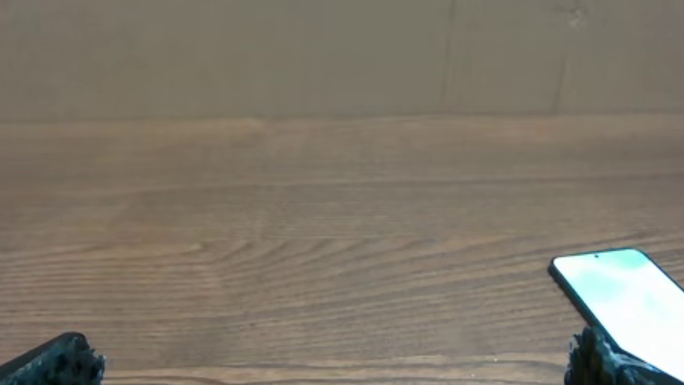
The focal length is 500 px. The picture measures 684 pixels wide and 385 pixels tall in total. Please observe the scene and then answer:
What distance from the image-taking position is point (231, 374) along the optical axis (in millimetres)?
293

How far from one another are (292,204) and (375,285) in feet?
0.42

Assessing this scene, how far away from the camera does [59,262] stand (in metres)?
0.38

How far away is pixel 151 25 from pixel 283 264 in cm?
34.9

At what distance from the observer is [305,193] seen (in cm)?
46.6

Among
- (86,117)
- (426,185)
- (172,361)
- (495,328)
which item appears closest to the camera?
(172,361)

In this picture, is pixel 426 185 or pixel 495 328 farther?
pixel 426 185

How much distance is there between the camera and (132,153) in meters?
0.54

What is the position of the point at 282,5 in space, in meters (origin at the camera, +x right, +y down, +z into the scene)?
(-0.067, -0.210, 0.557)

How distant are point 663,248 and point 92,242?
456 millimetres

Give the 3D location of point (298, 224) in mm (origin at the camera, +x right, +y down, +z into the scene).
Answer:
(-36, 26, 422)

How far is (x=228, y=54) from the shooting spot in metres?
0.58

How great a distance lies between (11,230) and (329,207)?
0.27 meters

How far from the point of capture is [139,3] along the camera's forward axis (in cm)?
54.8

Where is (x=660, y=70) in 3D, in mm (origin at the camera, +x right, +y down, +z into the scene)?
(396, -152, 615)

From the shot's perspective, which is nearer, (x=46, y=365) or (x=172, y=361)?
(x=46, y=365)

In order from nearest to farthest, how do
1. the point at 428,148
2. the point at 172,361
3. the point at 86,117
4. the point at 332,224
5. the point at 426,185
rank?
the point at 172,361 < the point at 332,224 < the point at 426,185 < the point at 428,148 < the point at 86,117

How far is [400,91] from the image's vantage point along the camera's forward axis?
0.61 metres

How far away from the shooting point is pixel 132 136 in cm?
57.3

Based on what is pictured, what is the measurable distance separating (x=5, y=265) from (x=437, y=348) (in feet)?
1.07

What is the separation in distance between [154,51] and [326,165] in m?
0.25

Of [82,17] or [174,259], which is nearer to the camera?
[174,259]

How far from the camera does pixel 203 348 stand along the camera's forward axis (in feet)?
1.01
